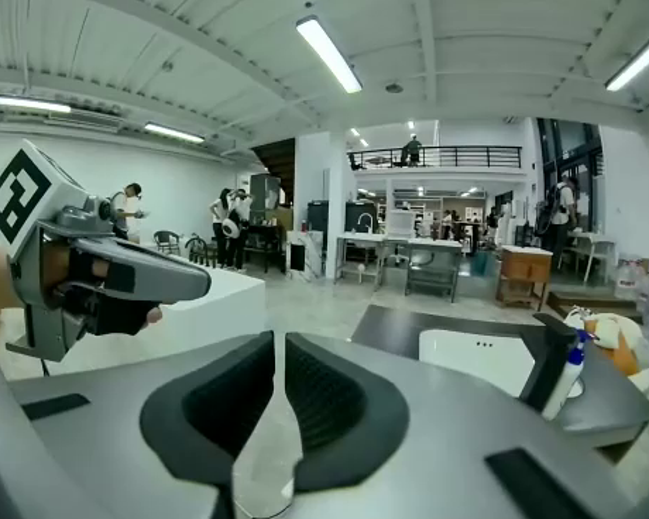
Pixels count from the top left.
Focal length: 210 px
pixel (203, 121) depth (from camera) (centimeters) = 303.6
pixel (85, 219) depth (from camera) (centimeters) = 9.6
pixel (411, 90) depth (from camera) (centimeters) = 262.1
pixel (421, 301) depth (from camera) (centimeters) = 303.5
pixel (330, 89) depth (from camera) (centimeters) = 262.8
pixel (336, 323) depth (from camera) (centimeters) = 236.7
